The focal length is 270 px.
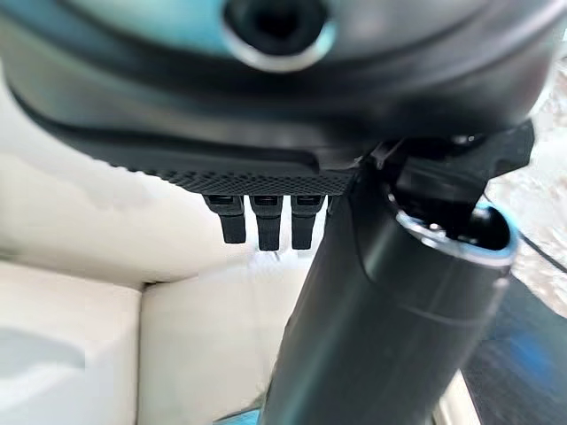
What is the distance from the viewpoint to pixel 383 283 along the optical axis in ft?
0.204

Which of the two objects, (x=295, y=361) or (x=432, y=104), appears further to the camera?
(x=295, y=361)

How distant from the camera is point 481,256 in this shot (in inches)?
2.20

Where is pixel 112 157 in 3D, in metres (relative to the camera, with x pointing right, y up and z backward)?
(-0.042, 0.015, -0.062)

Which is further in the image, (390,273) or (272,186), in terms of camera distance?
(272,186)

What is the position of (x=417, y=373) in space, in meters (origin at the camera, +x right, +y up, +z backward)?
(0.030, -0.038, -0.067)

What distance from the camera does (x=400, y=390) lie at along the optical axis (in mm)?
70

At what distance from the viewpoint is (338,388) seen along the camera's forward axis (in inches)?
2.98

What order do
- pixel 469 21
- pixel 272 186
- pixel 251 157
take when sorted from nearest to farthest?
pixel 469 21 < pixel 251 157 < pixel 272 186

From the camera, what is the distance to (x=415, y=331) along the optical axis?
62mm

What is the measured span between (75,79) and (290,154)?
0.043m

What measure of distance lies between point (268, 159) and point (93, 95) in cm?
3.6

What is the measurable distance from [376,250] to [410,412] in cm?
4.9

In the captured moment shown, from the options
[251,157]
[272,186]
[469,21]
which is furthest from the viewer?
[272,186]

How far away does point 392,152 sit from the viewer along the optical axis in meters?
0.063

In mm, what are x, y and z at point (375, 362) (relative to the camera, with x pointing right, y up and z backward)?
(20, -36, -69)

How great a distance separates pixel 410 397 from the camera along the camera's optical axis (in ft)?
0.234

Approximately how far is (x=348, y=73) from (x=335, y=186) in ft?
0.125

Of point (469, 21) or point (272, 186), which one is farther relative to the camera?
point (272, 186)

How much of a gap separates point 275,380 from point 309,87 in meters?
0.099

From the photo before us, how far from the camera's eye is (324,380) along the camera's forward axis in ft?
0.256

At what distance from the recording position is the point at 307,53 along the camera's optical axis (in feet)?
0.151
